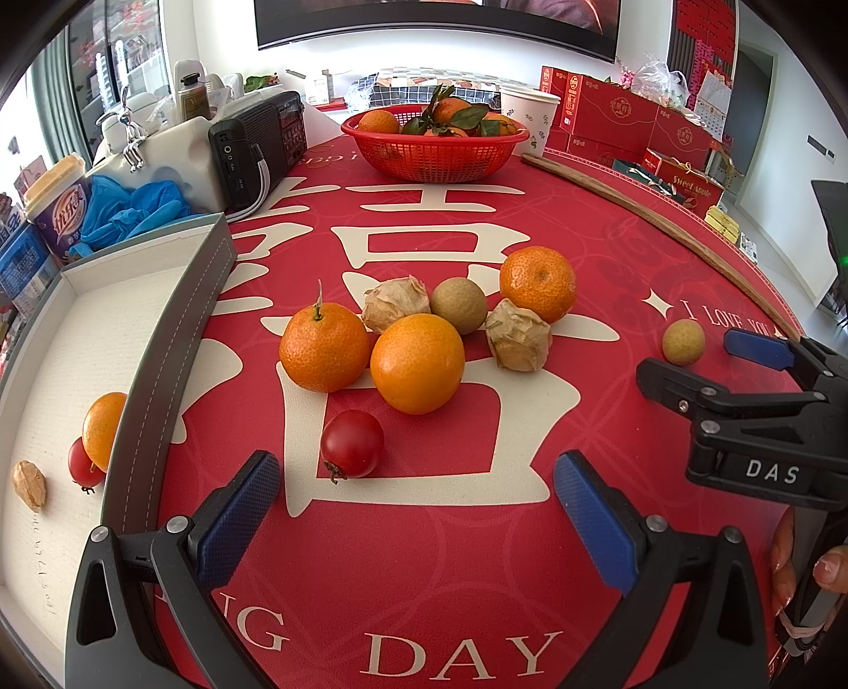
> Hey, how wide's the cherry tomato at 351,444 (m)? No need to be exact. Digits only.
0.02
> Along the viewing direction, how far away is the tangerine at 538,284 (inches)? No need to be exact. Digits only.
5
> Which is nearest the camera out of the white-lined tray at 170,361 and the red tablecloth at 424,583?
red tablecloth
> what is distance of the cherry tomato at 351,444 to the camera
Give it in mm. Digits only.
101
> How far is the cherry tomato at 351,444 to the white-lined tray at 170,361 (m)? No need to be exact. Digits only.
0.10
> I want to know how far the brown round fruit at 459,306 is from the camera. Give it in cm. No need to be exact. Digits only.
13
